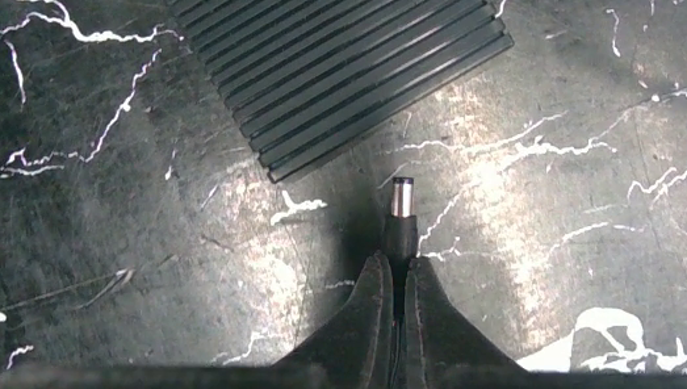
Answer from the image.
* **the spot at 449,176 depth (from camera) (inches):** 6.2
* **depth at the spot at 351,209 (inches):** 6.3
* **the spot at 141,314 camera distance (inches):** 6.6
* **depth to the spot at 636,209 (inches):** 6.1
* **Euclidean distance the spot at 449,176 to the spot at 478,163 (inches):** 0.4
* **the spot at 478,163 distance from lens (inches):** 6.2
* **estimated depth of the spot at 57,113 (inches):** 6.5
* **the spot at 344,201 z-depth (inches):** 6.3
